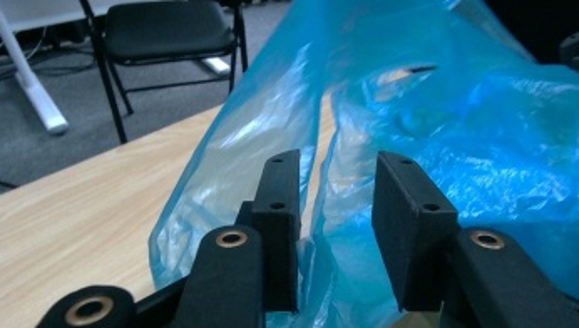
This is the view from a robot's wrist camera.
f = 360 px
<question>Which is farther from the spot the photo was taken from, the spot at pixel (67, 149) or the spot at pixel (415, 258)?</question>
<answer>the spot at pixel (67, 149)</answer>
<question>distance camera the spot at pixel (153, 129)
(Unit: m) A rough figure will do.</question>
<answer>about 1.5 m</answer>
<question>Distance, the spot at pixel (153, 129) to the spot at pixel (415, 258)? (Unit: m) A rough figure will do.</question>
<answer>about 1.5 m</answer>
